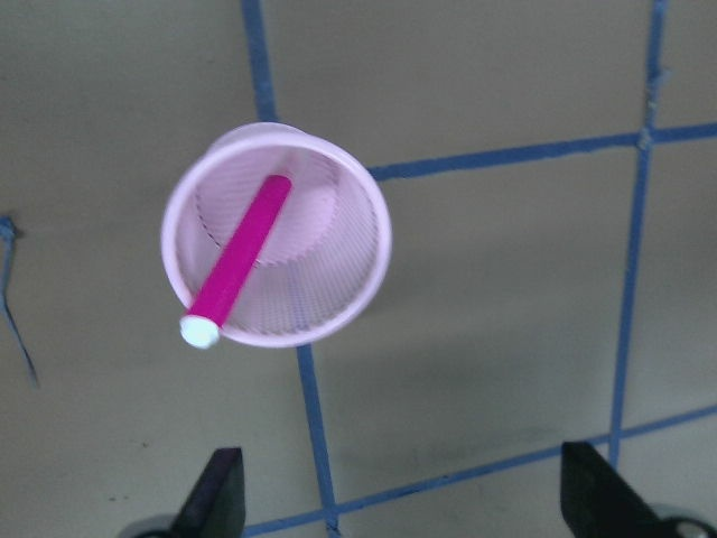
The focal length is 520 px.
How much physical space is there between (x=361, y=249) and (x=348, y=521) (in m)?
0.25

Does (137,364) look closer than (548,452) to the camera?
Yes

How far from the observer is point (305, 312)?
24.3 centimetres

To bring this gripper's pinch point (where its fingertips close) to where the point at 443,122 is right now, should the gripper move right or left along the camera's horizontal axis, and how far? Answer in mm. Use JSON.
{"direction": "right", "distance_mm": 37}

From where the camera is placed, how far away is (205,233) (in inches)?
11.21

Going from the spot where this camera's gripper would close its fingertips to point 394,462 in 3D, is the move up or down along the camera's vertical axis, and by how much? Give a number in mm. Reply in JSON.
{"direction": "down", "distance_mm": 85}

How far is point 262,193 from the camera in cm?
25.3

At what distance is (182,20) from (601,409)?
0.40 metres

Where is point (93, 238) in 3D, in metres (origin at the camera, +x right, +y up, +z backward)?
(-0.146, 0.017, -0.285)

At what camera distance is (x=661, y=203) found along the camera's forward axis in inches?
14.19

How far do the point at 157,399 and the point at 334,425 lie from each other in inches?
4.64

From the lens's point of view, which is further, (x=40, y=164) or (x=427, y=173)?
(x=427, y=173)

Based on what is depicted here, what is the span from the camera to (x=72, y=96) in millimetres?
259

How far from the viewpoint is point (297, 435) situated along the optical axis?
14.09 inches

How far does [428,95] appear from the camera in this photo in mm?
299

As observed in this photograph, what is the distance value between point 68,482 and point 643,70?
1.464ft

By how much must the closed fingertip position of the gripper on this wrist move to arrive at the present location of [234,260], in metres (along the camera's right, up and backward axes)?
(-0.065, 0.061, -0.060)

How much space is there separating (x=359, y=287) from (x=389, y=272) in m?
0.10

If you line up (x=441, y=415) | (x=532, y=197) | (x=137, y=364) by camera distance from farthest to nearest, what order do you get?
(x=441, y=415)
(x=532, y=197)
(x=137, y=364)

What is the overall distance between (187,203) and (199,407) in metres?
0.18

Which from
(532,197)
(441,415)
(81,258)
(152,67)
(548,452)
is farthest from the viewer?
(548,452)

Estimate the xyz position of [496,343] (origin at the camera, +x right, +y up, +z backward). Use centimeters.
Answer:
(9.6, -5.3, -37.0)

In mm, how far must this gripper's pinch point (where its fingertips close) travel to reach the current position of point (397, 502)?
268

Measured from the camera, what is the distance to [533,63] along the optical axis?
1.004 feet

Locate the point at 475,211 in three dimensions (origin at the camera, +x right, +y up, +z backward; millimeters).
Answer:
(73, 37, -331)

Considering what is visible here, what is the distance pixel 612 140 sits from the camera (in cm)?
33.5
